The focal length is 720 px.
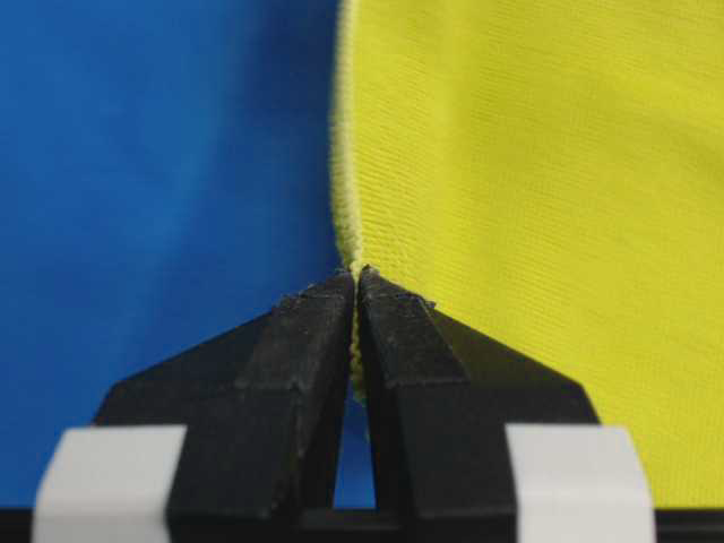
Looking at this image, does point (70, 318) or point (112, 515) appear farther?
point (70, 318)

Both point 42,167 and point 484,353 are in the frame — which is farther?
point 42,167

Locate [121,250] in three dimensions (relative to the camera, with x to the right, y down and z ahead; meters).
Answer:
(-0.075, -0.005, 0.238)

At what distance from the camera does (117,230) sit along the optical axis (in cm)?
24.0

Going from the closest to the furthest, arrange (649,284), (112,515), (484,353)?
(112,515) < (484,353) < (649,284)

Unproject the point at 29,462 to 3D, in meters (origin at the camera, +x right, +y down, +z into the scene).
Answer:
(-0.098, 0.060, 0.220)

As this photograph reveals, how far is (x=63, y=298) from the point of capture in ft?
0.769

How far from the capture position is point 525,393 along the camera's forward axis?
0.095 meters

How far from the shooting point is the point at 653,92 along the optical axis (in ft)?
0.778

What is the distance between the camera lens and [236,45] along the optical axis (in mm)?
258

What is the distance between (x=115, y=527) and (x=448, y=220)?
0.515ft

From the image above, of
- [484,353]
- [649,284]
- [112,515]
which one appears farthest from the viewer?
[649,284]

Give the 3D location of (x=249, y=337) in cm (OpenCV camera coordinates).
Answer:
(-1.7, 1.2, 11.9)

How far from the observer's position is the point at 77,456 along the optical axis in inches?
3.54

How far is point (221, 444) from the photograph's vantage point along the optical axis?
8.7 centimetres

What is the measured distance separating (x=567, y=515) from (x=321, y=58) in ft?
0.663

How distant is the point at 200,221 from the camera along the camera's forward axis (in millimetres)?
240

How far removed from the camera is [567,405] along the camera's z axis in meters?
0.092

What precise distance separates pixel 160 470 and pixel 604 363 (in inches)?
6.30

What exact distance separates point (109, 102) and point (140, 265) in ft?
0.205

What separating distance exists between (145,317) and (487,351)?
0.492 feet

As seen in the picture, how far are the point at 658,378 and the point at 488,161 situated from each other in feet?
0.276

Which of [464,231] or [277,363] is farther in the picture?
[464,231]
